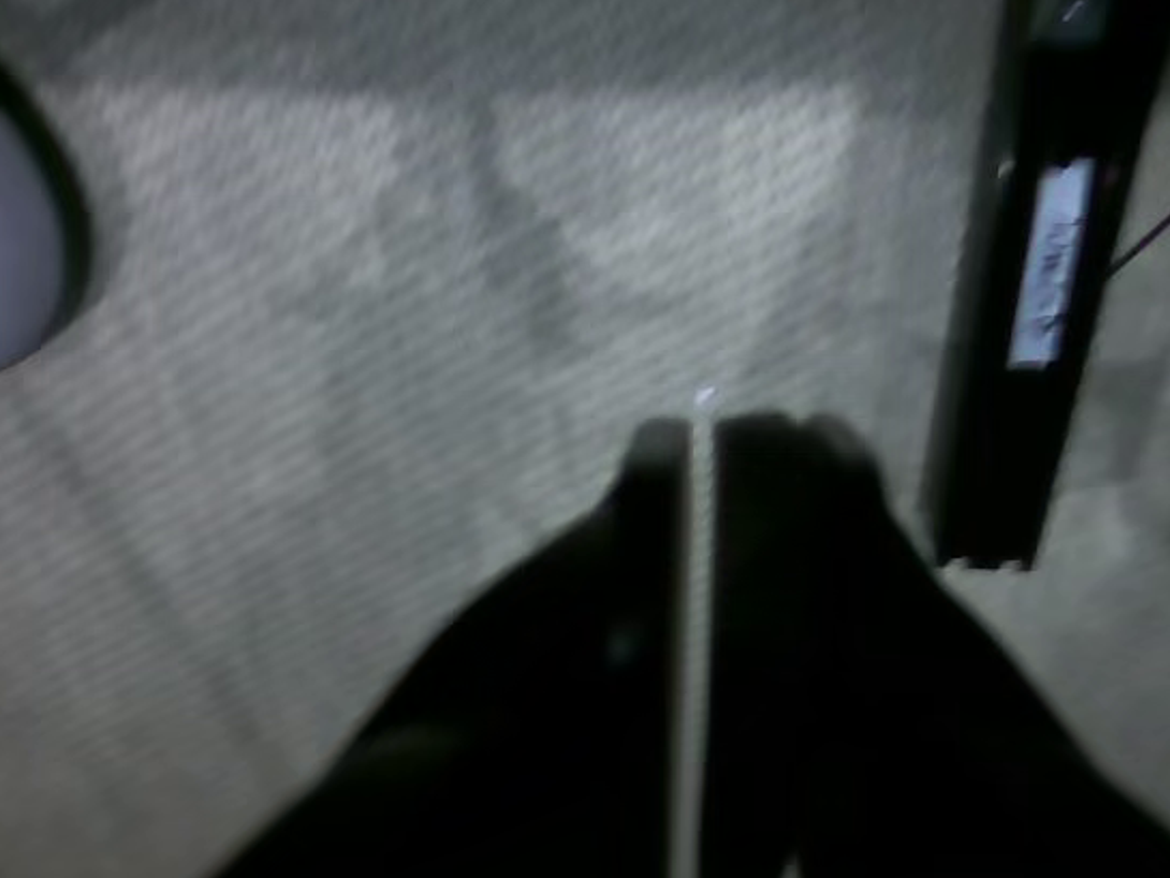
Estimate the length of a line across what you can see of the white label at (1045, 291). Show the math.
Physical size ≈ 10.5 cm
Opposite edges: (1032, 367), (1069, 164)
Size in pixels = √((1069 − 1032)² + (367 − 164)²) = 206 px
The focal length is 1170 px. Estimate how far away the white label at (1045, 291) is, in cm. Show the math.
Distance = focal length × physical size ÷ size in pixels = 1170 × 10.5 ÷ 206 = 59.6 cm
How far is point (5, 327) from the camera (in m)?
0.654
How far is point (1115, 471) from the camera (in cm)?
69.6
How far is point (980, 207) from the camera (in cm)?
59.2
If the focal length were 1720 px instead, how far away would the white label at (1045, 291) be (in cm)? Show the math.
Distance = focal length × physical size ÷ size in pixels = 1720 × 10.5 ÷ 206 = 87.7 cm
